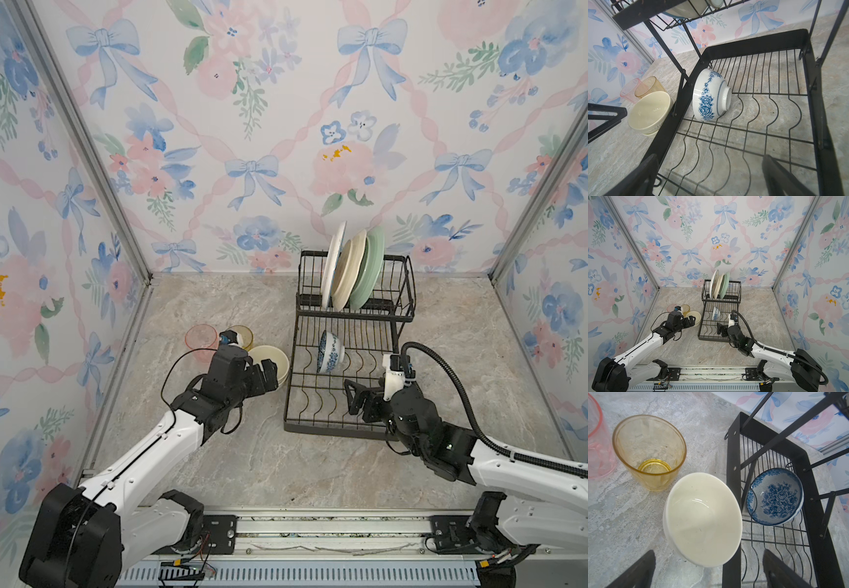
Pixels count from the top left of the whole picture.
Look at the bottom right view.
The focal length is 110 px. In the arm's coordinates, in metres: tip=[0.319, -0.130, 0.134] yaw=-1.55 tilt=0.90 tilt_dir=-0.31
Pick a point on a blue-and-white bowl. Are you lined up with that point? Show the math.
Blue-and-white bowl: at (775, 497)
Spot straight below the gripper: (682, 547)
Gap right in the image ≈ 0.205 m
Gap up in the image ≈ 0.100 m
Image right, in the arm's axes = (cos(yaw), sin(yaw)) = (cos(-1.55), sin(-1.55)) = (0.021, -1.000)
Image up, in the arm's axes = (-sin(yaw), cos(yaw)) = (1.000, 0.021)
Move = gap right × image right + gap up × image up = 0.205 × (0.021, -1.000) + 0.100 × (1.000, 0.021) = (0.104, -0.203) m
Target = tip + move = (0.319, -0.130) + (0.104, -0.203) = (0.423, -0.333) m
Length of the move = √(0.104² + (-0.203)²) = 0.228 m
Lined up (within 0.02 m)? 0.228 ≥ 0.02, so no
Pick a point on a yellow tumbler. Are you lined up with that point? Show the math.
Yellow tumbler: at (649, 453)
Spot straight below the gripper: (682, 547)
Gap right in the image ≈ -0.081 m
Gap up in the image ≈ 0.166 m
Image right, in the arm's axes = (cos(yaw), sin(yaw)) = (cos(-1.55), sin(-1.55)) = (0.021, -1.000)
Image up, in the arm's axes = (-sin(yaw), cos(yaw)) = (1.000, 0.021)
Move = gap right × image right + gap up × image up = -0.081 × (0.021, -1.000) + 0.166 × (1.000, 0.021) = (0.164, 0.084) m
Target = tip + move = (0.319, -0.130) + (0.164, 0.084) = (0.483, -0.046) m
Length of the move = √(0.164² + 0.084²) = 0.184 m
Lined up (within 0.02 m)? 0.184 ≥ 0.02, so no
